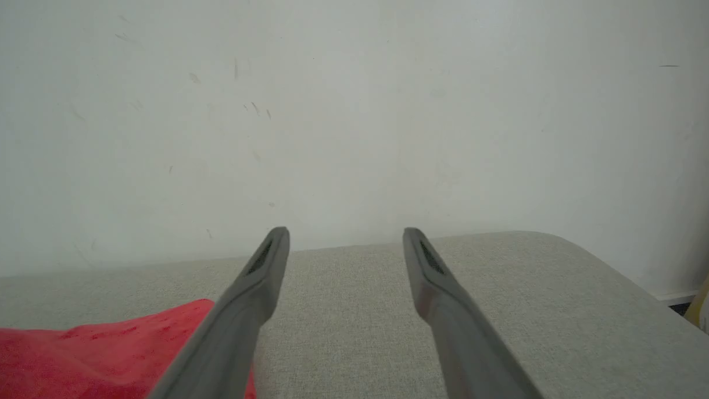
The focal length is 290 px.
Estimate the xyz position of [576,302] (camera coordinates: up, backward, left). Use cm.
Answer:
(-10.9, -30.2, -23.6)

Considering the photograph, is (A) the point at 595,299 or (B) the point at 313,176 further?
(B) the point at 313,176

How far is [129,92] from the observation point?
16.22 inches

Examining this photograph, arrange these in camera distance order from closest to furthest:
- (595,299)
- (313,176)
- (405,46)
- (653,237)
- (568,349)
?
(568,349), (595,299), (405,46), (313,176), (653,237)

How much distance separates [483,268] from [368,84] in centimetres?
30.8

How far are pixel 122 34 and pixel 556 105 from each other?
0.670 m

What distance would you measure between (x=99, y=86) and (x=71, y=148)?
4.81 inches

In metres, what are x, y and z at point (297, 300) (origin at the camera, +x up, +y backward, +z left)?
(-0.112, -0.317, 0.064)

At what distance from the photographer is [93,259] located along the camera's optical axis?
529 millimetres

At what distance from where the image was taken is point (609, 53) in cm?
43.8

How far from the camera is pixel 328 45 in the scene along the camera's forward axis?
41.0 cm

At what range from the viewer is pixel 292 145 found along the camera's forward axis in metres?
0.467

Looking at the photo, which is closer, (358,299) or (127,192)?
(358,299)

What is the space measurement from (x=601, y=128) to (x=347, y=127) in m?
0.440

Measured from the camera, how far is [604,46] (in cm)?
43.4

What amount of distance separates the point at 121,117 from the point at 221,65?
0.184m

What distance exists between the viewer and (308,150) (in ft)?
1.552

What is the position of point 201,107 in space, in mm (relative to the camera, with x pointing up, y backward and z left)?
(141, -431, 235)

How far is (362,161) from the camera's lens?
19.20 inches

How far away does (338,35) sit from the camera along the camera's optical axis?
40.6 cm

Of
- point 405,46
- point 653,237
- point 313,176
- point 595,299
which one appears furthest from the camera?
point 653,237

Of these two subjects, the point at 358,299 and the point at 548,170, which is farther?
the point at 548,170

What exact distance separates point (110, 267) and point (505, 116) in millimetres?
780
